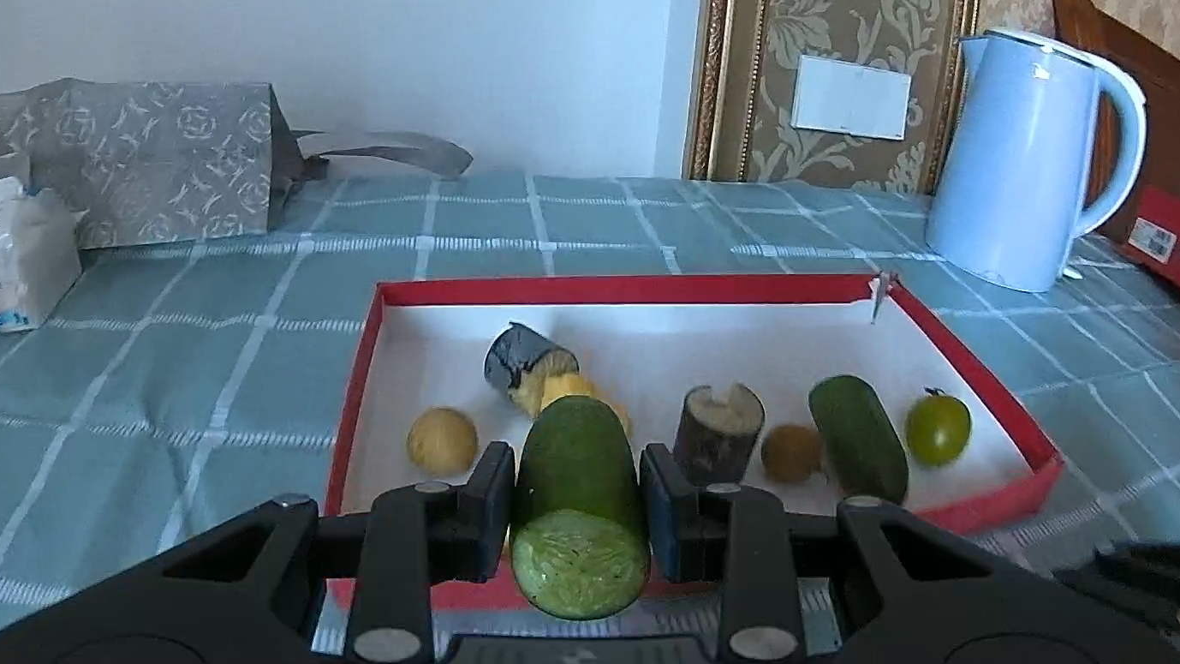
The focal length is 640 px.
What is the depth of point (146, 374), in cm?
29.2
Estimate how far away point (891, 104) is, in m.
0.736
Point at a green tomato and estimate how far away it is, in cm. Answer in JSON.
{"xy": [937, 422], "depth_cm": 26.7}
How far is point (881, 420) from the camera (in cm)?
26.3
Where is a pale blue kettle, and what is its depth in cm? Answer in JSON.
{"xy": [1009, 213], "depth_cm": 48.3}
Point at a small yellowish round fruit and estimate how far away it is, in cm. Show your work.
Position in the image: (443, 438)
Endpoints: (407, 441), (477, 441)
Apparent size = 477 − 407 = 70 px
Actual size ≈ 2.9 cm
Distance = focal length × actual size / apparent size = 640 × 2.9 / 70 = 26.5 cm
